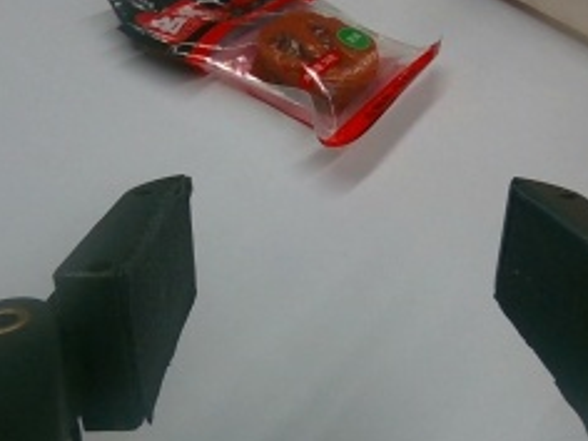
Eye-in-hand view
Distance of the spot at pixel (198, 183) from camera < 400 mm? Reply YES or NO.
YES
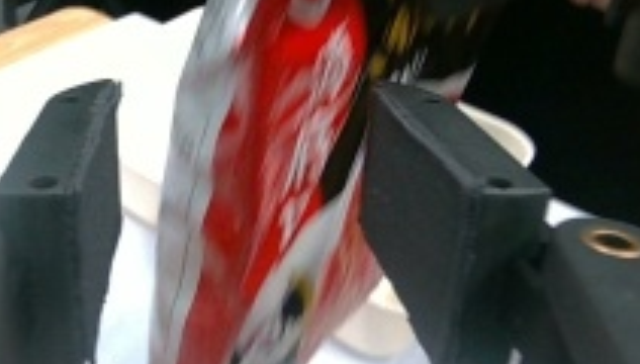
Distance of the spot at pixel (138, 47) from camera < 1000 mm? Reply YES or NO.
YES
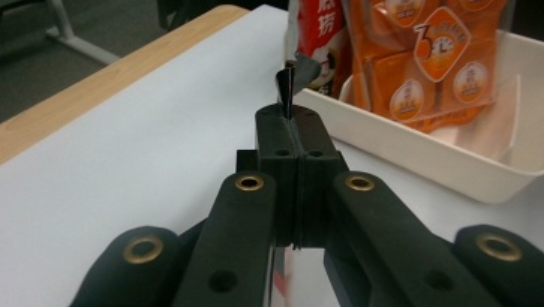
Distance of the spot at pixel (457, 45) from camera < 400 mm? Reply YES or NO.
YES
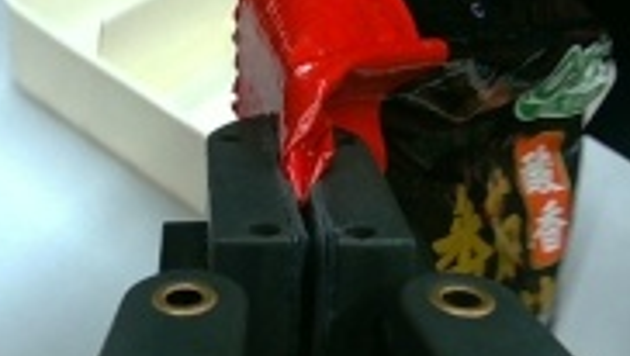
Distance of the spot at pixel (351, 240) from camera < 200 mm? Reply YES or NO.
YES
